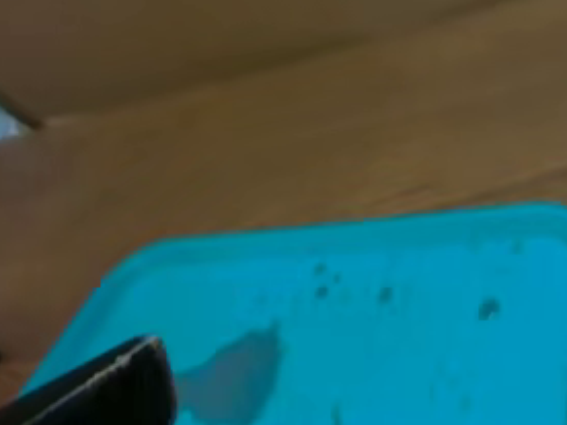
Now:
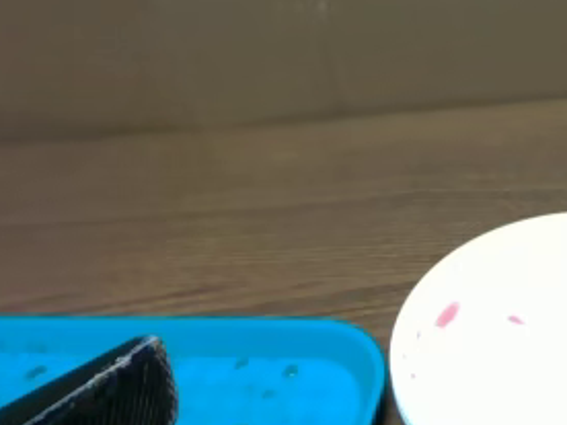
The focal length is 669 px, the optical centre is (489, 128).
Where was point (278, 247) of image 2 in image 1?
[475, 140]
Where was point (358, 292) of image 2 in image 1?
[556, 172]
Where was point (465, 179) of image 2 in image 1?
out of view
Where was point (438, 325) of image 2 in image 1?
out of view
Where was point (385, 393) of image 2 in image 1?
out of view
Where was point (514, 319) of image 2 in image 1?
out of view
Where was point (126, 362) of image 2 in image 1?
on the gripper
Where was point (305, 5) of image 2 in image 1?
out of view
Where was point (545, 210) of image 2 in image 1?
out of view
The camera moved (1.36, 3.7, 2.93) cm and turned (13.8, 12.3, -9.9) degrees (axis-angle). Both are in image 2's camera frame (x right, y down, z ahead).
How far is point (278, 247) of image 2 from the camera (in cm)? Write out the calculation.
In image 1: (475, 140)
Lens distortion: small
Corrected for the turn = (475, 140) rotated by (-13.8, -12.3, 9.9) degrees = (309, 292)
Parallax in y = 292 - 247 = 45 px
Pixels from centre = 292 - 128 = 164 px
Depth = (focal length * move down - pixels from centre * move ahead) / parallax = (669 * 3.7 - 164 * 2.93) / 45 = (2475.3 - 480.52) / 45 = 1994.78 / 45 = 44.3 cm
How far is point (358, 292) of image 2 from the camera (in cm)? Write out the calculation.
In image 1: (556, 172)
Lens distortion: small
Corrected for the turn = (556, 172) rotated by (-13.8, -12.3, 9.9) degrees = (388, 339)
Parallax in y = 339 - 292 = 47 px
Pixels from centre = 339 - 128 = 211 px
Depth = (focal length * move down - pixels from centre * move ahead) / parallax = (669 * 3.7 - 211 * 2.93) / 47 = (2475.3 - 618.23) / 47 = 1857.07 / 47 = 39.5 cm
